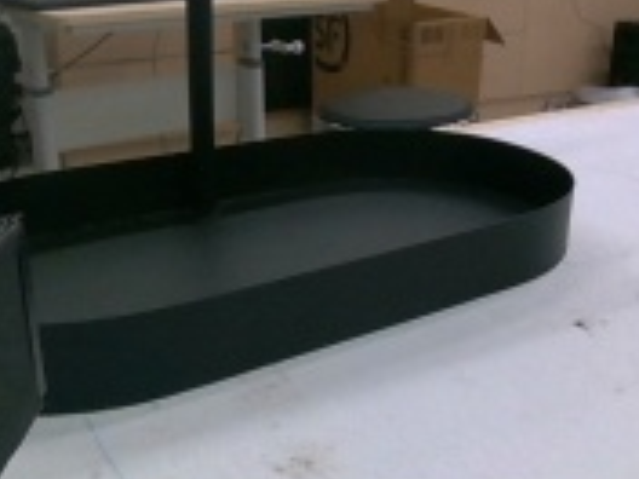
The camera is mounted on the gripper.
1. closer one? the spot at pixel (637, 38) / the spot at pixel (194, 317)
the spot at pixel (194, 317)
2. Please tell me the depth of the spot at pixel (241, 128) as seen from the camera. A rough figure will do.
approx. 2.1 metres
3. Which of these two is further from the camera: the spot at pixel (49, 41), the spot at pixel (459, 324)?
the spot at pixel (49, 41)
